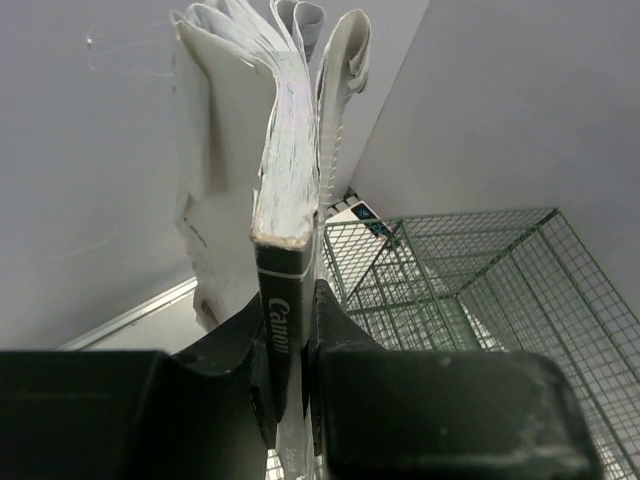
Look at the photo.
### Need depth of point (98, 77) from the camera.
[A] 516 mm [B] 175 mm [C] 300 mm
[C] 300 mm

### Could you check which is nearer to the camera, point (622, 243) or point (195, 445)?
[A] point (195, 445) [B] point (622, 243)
[A] point (195, 445)

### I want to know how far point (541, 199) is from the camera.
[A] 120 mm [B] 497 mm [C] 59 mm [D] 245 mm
[B] 497 mm

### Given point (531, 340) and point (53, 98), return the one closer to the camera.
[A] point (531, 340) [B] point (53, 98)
[B] point (53, 98)

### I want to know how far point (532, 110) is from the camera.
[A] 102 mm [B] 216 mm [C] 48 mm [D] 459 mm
[D] 459 mm

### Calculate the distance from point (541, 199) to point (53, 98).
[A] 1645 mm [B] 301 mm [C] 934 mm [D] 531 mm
[D] 531 mm

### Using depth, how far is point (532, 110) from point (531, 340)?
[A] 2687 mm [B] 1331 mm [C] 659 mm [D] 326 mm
[D] 326 mm

